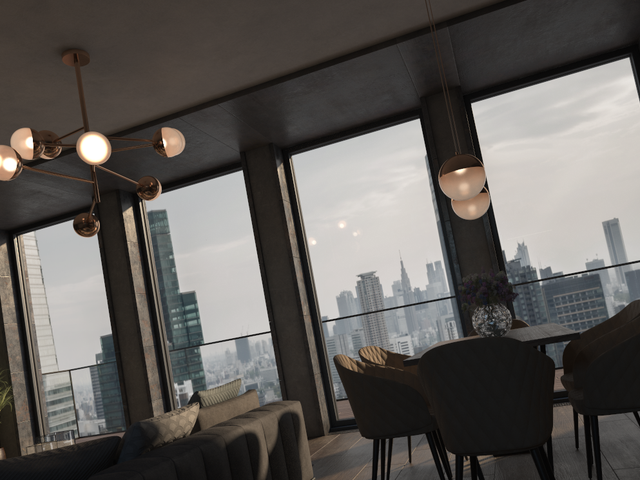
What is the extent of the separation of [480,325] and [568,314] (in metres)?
2.45

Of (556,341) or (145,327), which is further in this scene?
(145,327)

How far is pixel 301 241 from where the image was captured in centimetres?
601

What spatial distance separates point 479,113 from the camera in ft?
18.4

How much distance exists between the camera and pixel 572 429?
390 cm

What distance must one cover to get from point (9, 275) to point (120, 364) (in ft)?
6.85

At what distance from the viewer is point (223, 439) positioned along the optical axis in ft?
8.53

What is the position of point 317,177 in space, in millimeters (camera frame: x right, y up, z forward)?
(-27, 652, 6074)

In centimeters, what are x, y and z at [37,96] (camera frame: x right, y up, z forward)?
(-208, 105, 430)

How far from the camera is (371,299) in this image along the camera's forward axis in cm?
575

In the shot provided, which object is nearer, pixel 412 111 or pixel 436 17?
pixel 436 17

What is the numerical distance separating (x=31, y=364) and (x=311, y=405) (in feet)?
12.5

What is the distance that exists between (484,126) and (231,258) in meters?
2.95

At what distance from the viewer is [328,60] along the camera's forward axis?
15.0 feet

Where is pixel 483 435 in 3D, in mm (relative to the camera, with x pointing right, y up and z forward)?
(623, -746, 2115)

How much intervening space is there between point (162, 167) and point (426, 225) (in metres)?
2.81

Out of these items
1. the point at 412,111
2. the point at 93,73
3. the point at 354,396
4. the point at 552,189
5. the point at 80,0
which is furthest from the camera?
the point at 412,111

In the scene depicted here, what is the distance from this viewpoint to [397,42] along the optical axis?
14.5 ft

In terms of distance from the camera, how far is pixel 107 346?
6686 mm

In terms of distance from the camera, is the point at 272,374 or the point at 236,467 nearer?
the point at 236,467

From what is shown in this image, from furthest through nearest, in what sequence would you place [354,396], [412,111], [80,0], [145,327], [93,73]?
1. [145,327]
2. [412,111]
3. [93,73]
4. [80,0]
5. [354,396]

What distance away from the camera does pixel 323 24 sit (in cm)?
406

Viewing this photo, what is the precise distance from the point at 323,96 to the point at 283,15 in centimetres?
127
